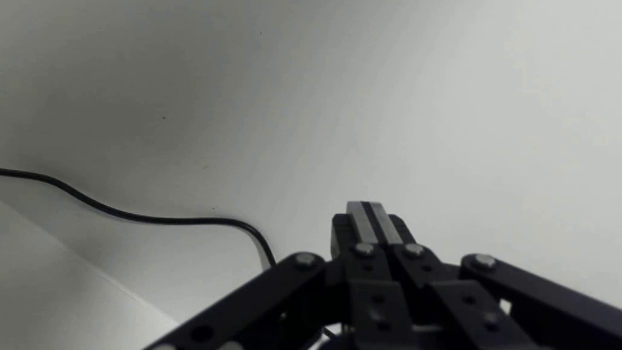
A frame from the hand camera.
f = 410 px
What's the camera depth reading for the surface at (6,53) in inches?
13.3 in
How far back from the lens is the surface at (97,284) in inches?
17.1 in
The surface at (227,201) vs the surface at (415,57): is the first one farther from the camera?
Yes
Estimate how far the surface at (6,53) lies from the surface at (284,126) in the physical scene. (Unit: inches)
9.7 in
